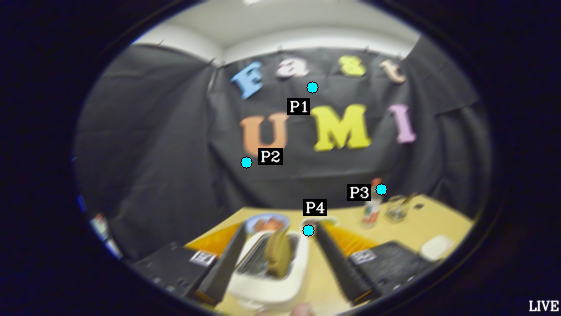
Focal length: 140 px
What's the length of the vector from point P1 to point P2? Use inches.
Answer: 29.3 inches
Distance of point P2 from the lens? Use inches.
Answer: 35.6 inches
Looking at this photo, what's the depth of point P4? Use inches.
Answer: 19.5 inches
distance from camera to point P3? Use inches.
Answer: 30.0 inches
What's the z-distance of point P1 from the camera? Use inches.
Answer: 33.3 inches
